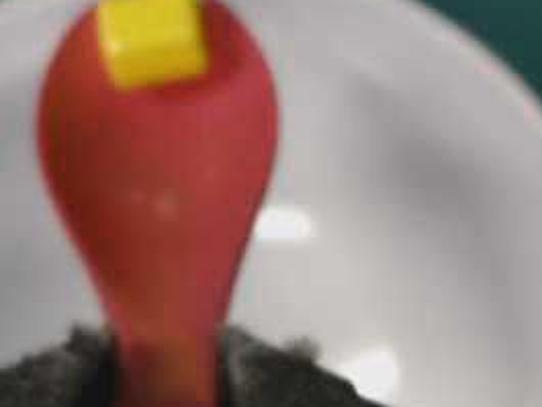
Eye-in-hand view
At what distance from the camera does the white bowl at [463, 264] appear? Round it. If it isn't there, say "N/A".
27cm.

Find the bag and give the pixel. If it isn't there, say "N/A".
N/A

